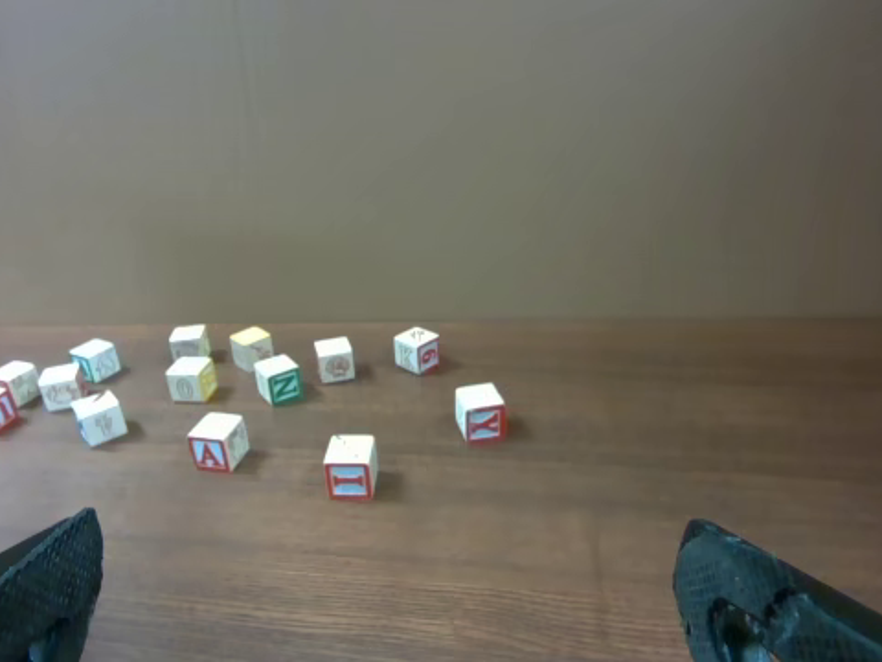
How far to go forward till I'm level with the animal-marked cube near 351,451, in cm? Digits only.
24.5
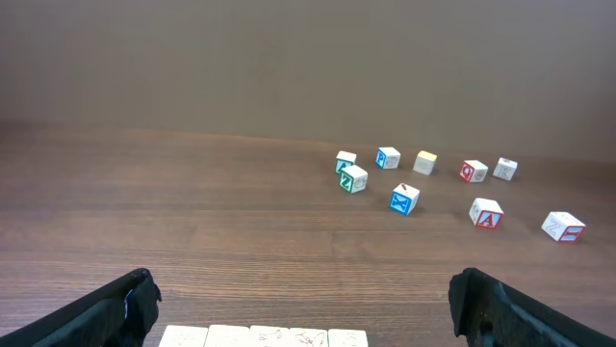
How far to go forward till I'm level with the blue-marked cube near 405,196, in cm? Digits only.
30.3
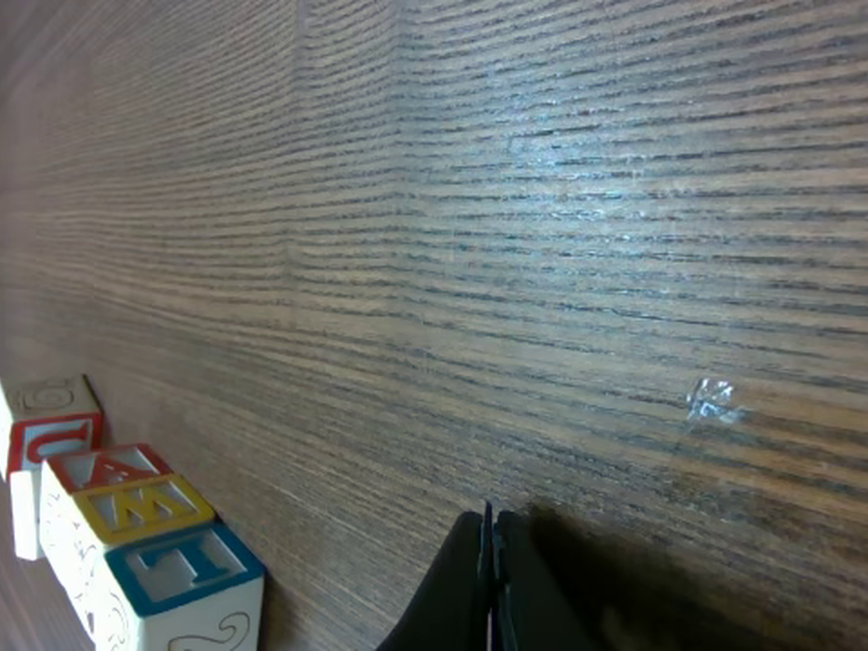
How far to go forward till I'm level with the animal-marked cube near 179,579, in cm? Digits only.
3.2
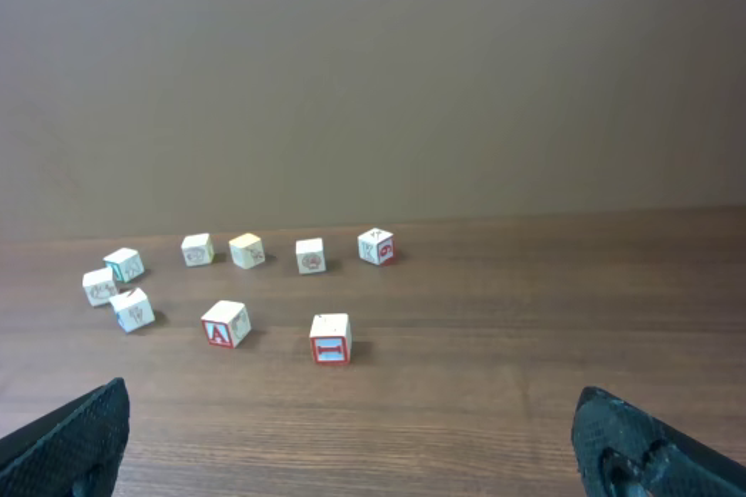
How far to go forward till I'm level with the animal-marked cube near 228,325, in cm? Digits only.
26.6
